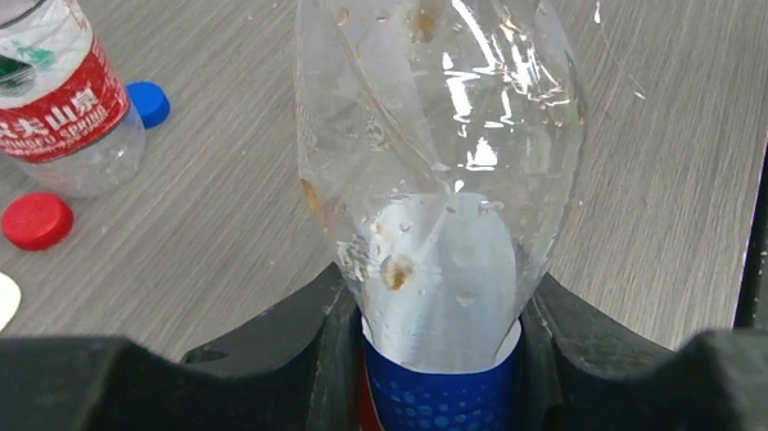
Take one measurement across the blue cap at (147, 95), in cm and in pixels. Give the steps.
Actual size ≈ 3.0 cm
Edge pixels: (140, 81), (160, 122)
Size in pixels = √((160 - 140)² + (122 - 81)²) = 46 px
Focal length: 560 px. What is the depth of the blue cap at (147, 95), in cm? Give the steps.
Depth = focal length · actual size / size in pixels = 560 · 3.0 / 46 = 36.5 cm
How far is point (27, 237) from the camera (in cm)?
28.9
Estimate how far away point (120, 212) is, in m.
0.315
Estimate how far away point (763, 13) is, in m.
0.480
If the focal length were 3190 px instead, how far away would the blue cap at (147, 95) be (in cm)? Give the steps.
Depth = focal length · actual size / size in pixels = 3190 · 3.0 / 46 = 208.0 cm
